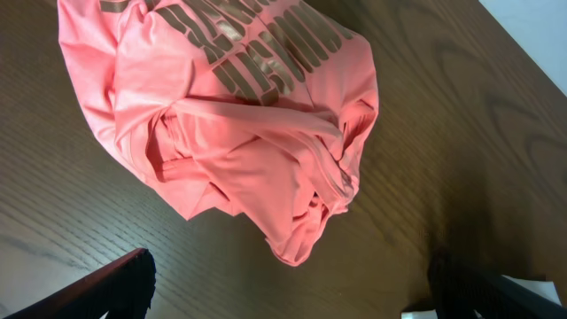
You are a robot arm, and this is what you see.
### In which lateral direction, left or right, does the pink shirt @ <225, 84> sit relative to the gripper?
Left

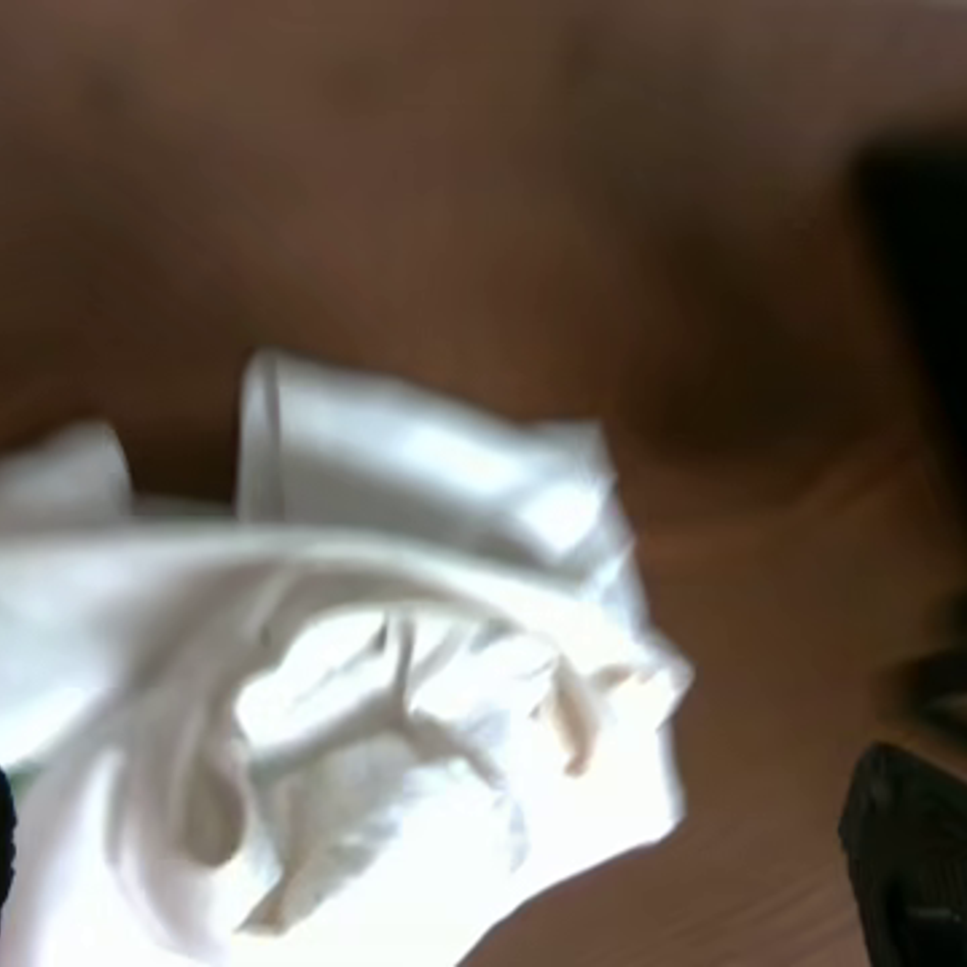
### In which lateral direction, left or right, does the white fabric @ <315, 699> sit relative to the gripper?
Left

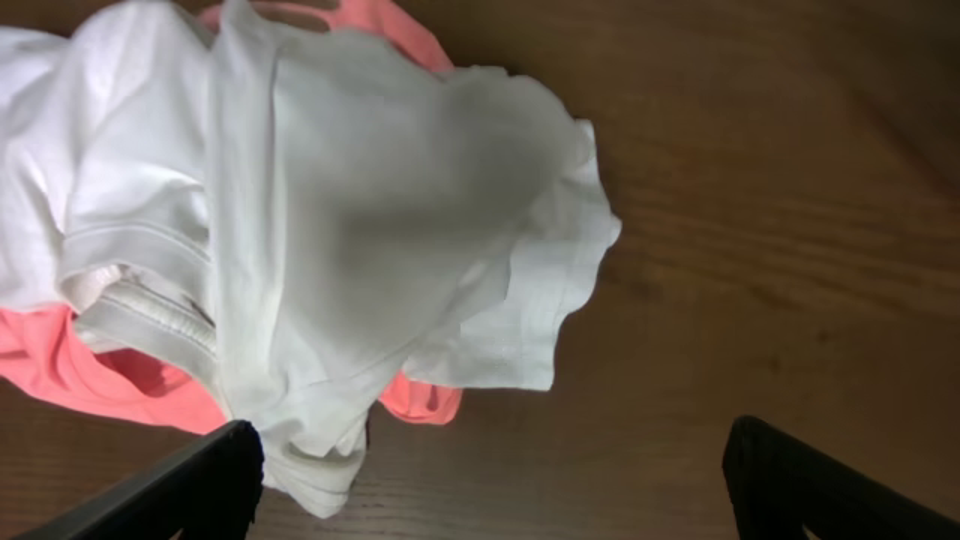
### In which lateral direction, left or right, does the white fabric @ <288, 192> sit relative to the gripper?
Left

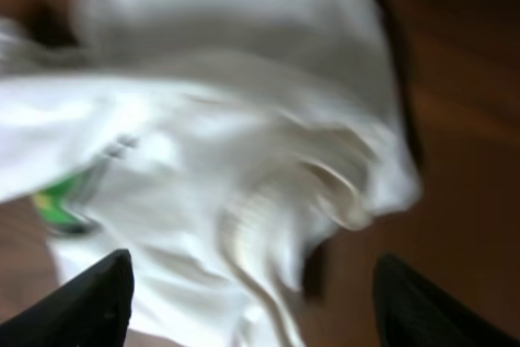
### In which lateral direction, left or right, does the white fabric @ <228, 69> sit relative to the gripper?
Left

